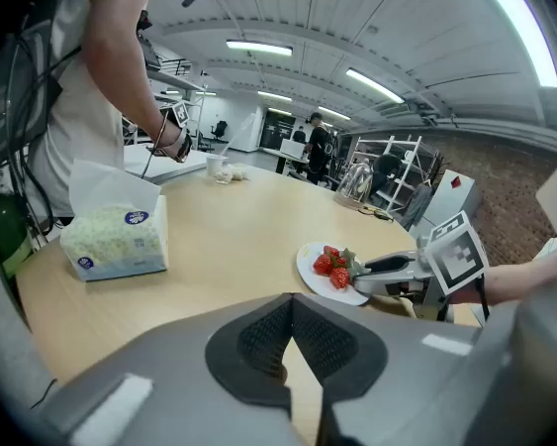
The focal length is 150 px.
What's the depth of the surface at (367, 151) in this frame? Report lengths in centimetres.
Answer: 397.5
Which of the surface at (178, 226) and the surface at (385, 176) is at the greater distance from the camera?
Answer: surface at (385, 176)
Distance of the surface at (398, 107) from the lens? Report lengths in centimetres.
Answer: 226.1
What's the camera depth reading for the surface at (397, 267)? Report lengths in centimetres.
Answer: 21.3
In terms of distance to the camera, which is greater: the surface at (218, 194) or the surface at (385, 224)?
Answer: surface at (385, 224)
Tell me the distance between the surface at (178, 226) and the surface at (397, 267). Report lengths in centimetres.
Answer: 41.1
